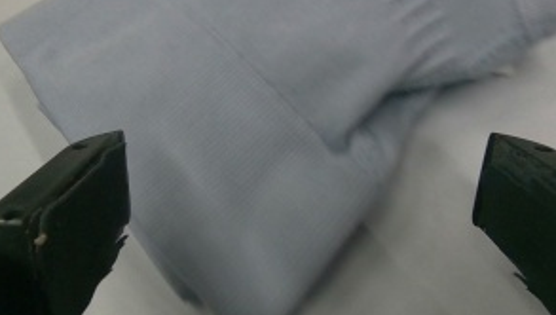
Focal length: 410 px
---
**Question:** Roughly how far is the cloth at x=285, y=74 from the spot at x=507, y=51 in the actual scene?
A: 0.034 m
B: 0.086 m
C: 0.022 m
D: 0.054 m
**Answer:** B

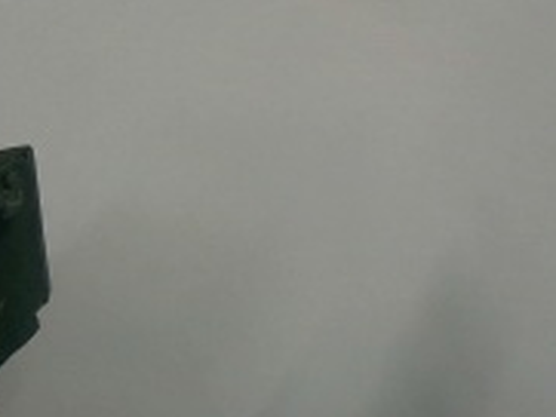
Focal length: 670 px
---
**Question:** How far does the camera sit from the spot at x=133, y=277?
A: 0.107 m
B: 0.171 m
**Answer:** B

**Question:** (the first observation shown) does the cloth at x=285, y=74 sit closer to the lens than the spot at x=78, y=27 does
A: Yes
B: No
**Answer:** A

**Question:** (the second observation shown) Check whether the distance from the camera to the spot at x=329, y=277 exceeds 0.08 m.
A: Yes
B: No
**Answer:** A

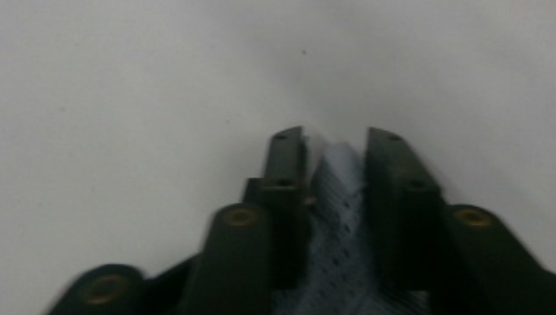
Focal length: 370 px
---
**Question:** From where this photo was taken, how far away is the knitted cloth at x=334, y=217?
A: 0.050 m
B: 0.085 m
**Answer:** B

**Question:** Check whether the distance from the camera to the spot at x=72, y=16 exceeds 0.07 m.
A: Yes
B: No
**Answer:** A

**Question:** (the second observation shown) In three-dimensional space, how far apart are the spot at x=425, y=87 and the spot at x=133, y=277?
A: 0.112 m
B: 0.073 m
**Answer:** A

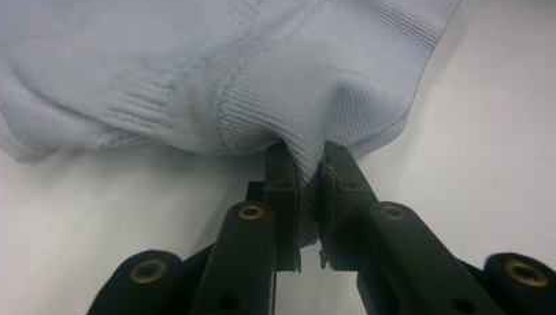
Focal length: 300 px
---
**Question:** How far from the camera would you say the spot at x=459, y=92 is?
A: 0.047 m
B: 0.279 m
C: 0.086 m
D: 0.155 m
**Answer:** D

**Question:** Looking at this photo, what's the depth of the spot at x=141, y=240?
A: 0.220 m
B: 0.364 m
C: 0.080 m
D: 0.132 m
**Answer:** D

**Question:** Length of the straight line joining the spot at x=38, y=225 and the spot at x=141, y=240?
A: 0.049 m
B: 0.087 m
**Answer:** A

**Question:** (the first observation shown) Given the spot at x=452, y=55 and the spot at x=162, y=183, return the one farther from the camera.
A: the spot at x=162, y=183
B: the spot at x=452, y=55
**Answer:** B

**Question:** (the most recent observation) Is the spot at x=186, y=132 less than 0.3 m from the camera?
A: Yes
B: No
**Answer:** A

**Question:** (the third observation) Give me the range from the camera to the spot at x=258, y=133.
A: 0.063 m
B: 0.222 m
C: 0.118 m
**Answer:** C

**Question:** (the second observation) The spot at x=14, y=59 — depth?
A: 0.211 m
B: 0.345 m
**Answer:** A

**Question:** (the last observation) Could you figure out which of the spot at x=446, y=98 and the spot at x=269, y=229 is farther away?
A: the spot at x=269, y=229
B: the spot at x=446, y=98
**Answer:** B

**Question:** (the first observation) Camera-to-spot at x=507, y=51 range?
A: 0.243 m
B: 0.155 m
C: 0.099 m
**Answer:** B

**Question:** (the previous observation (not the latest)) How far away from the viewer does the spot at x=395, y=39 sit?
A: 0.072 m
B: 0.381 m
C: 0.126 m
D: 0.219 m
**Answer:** C

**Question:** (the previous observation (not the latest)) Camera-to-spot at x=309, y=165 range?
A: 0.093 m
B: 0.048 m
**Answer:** A

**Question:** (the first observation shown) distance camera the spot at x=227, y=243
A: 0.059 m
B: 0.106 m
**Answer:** B

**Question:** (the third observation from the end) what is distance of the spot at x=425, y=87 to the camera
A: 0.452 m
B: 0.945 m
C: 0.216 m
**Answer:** C

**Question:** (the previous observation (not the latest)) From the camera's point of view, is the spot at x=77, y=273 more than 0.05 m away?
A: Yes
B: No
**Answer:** A

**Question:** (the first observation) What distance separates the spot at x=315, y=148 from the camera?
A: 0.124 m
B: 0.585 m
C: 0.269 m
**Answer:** A

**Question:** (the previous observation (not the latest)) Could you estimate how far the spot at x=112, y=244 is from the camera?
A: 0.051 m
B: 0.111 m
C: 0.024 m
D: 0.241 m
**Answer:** B

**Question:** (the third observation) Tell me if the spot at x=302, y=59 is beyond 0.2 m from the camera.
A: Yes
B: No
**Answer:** B

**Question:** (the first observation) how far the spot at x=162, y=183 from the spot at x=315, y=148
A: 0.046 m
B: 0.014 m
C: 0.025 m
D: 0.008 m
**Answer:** A

